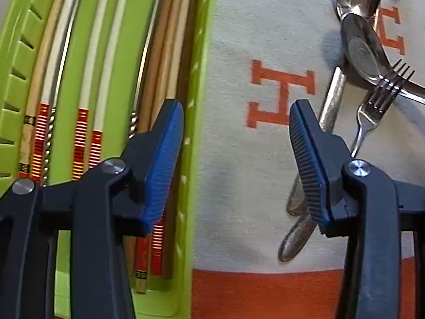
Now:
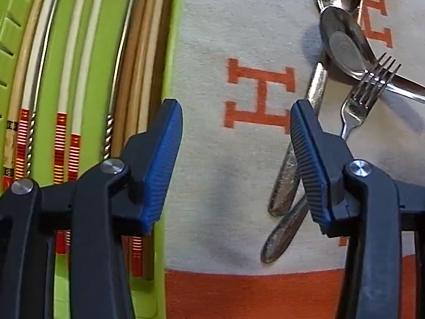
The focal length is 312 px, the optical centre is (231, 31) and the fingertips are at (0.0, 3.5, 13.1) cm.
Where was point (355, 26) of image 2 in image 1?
[372, 33]
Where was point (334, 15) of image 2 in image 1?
[354, 22]
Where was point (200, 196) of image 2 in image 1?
[221, 194]
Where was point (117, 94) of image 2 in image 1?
[142, 91]
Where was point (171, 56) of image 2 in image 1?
[197, 55]
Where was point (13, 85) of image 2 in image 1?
[32, 79]
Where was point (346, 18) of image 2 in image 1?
[365, 26]
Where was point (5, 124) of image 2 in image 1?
[22, 118]
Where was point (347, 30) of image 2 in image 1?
[365, 37]
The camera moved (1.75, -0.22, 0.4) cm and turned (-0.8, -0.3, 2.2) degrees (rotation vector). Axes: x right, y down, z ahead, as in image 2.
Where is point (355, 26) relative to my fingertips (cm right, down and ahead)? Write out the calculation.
Match in image 1: (372, 33)
Lens distortion: too large to triangulate
Estimated depth ≈ 21.6 cm
Right of the camera ≈ 9.1 cm
Down from the camera ≈ -0.3 cm
Offset = (right, down, depth) - fingertips = (9.1, -0.3, 21.6) - (0.0, 3.5, 13.1) = (9.1, -3.8, 8.5) cm
Would closing now pinch that exact spot? no
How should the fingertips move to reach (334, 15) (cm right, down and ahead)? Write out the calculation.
Match in image 1: (354, 22)
Lens distortion: too large to triangulate
Estimated depth ≈ 20.9 cm
Right of the camera ≈ 7.2 cm
Down from the camera ≈ -1.1 cm
Offset = (right, down, depth) - fingertips = (7.2, -1.1, 20.9) - (0.0, 3.5, 13.1) = (7.2, -4.6, 7.8) cm
Would closing now pinch that exact spot? no
